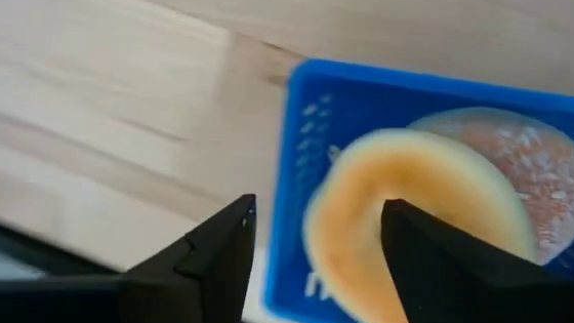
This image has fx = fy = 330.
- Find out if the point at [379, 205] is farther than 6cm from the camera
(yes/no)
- Yes.
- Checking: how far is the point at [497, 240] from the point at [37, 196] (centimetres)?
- 27.7cm.
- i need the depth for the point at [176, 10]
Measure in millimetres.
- 165mm.
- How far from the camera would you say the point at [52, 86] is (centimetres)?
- 19.8cm.
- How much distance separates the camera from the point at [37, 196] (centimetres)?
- 23.6cm.
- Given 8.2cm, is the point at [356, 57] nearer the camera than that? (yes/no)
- No.
